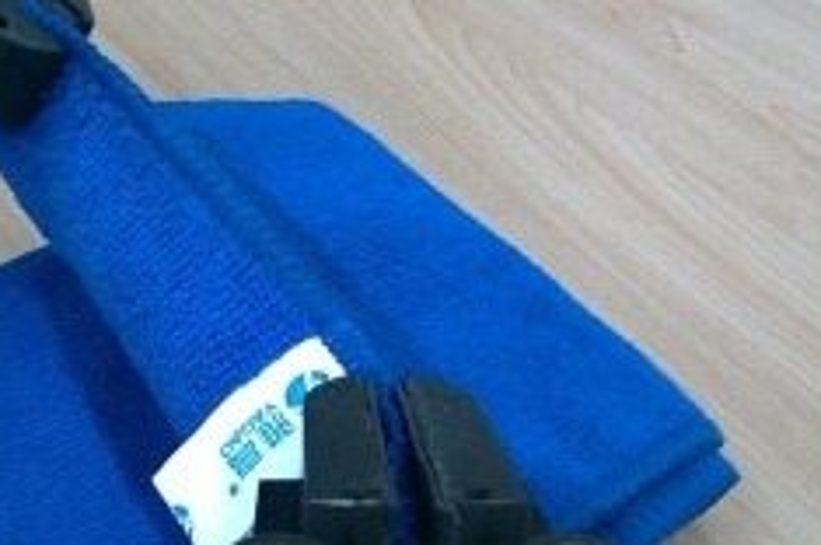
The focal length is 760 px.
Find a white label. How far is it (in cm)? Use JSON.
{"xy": [242, 448], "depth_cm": 9.6}
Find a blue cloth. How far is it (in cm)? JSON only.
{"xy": [242, 225], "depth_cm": 11.1}
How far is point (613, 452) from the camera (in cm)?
13.6
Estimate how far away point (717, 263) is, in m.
0.21
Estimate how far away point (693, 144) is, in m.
0.24
